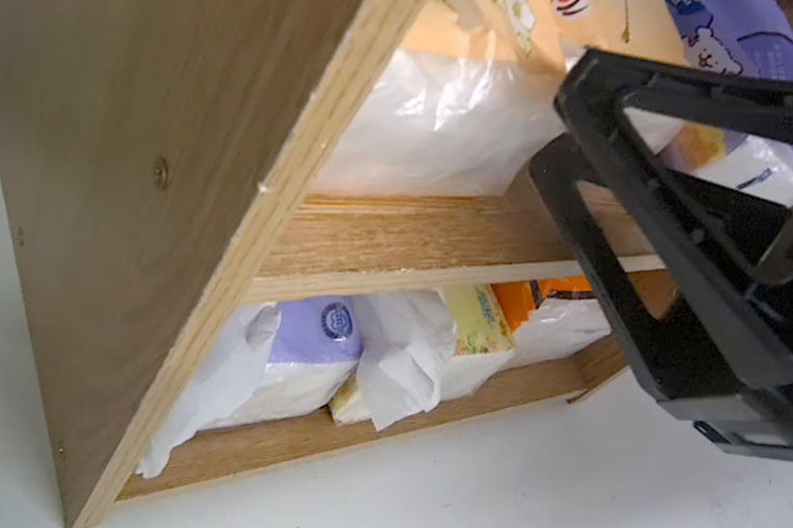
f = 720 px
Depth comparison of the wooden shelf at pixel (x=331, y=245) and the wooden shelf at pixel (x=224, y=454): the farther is the wooden shelf at pixel (x=224, y=454).
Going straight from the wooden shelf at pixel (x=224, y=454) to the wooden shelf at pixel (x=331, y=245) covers 6.1 inches.
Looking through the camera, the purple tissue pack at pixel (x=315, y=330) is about 11.6 inches away.
